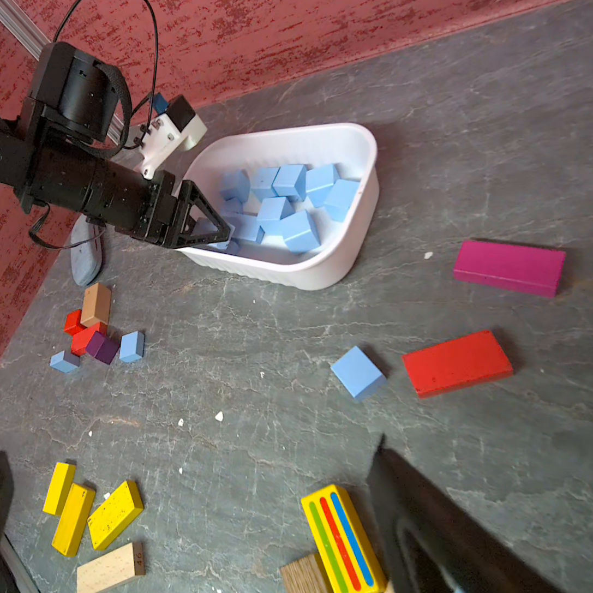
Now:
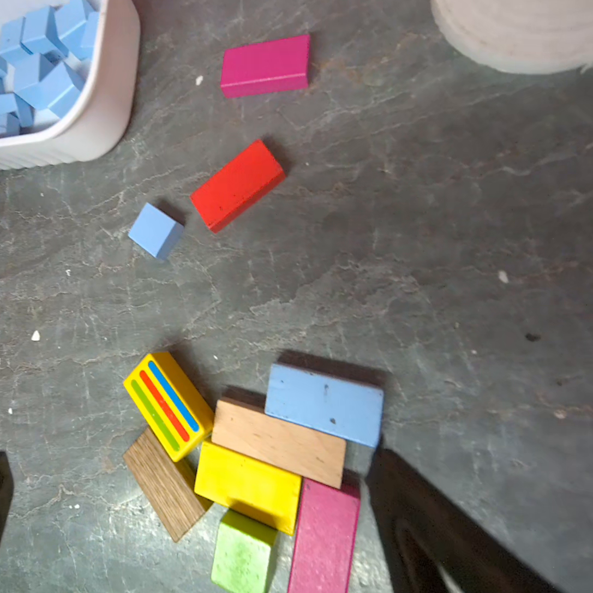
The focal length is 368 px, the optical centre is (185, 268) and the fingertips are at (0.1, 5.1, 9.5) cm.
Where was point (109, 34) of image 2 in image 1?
[360, 207]
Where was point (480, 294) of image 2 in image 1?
out of view
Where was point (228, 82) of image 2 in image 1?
[463, 268]
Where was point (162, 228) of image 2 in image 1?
[368, 375]
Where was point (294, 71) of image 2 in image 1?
[542, 281]
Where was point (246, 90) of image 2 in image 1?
[480, 280]
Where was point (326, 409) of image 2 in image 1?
out of view
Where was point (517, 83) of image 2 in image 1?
out of view
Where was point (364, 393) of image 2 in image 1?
out of view
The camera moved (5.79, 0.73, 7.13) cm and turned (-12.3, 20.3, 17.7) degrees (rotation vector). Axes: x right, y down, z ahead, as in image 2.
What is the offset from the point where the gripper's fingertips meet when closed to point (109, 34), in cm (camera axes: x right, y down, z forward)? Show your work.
Same point in image 1: (360, 207)
Lens distortion: small
Without the rotation = (360, 207) rotated by (12.3, -20.3, -17.7) degrees = (189, 100)
Parallax in x = 189 − 109 = 80 px
Pixels from centre = 189 − 185 = 4 px
Depth = (focal length × move right − pixels from centre × move ahead) / parallax = (368 × 5.79 − 4 × 7.13) / 80 = (2130.72 − 28.52) / 80 = 2102.2 / 80 = 26.3 cm
Right of the camera ≈ -5.4 cm
Down from the camera ≈ -15.6 cm
Offset = (right, down, depth) − fingertips = (-5.4, -15.6, 26.3) − (0.1, 5.1, 9.5) = (-5.5, -20.7, 16.8) cm
Between the fingers? no
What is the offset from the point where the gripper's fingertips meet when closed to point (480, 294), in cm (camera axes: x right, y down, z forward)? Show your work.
Same point in image 1: out of view, so can't triangulate
Depth ≈ 19.6 cm
Right of the camera = (x − centre x) × depth / focal length = (480 − 185) × 19.6 / 368 = 15.7 cm
Down from the camera = (y − centre y) × depth / focal length = (294 − 268) × 19.6 / 368 = 1.4 cm
Offset = (right, down, depth) − fingertips = (15.7, 1.4, 19.6) − (0.1, 5.1, 9.5) = (15.6, -3.7, 10.1) cm
Between the fingers? no
